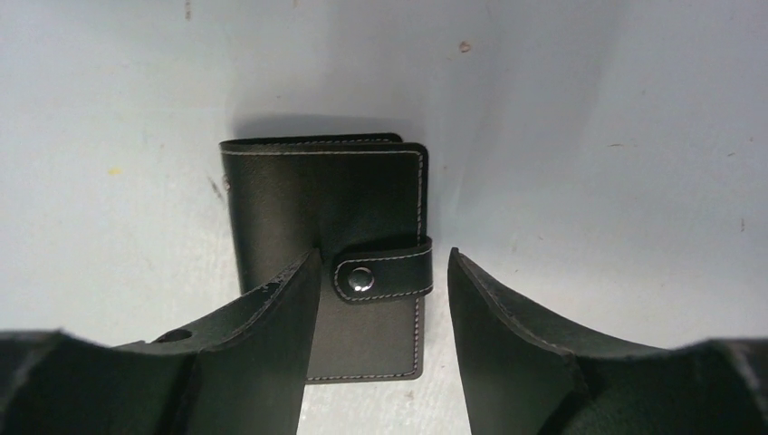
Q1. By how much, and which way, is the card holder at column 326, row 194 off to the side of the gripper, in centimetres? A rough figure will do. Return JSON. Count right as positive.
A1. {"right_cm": -2}

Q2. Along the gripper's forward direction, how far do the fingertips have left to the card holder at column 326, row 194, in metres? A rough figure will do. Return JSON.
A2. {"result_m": 0.02}

